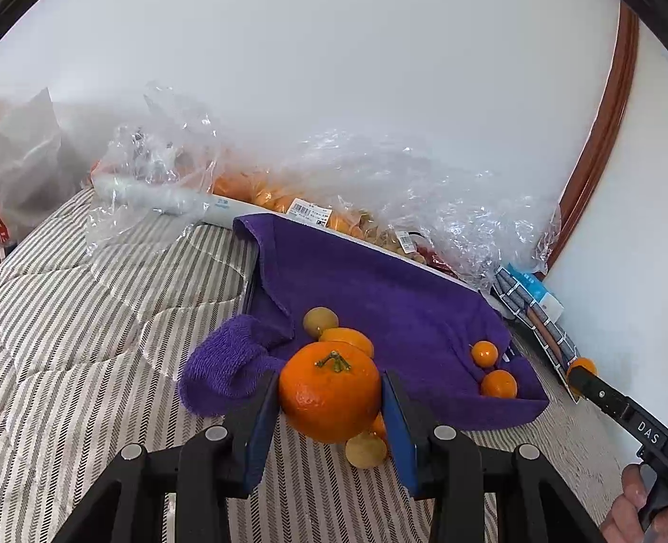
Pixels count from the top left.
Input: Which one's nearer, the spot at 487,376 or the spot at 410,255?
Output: the spot at 487,376
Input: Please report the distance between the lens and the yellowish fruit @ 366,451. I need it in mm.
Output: 147 mm
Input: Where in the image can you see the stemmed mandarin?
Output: 329,389
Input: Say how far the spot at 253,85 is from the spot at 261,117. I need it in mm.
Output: 56 mm
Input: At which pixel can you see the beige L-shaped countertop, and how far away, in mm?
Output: not in this picture
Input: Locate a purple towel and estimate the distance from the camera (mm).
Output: 382,296, 333 mm
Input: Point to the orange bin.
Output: no orange bin visible
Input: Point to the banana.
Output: not visible
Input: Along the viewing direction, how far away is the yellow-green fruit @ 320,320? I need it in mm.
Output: 223 mm
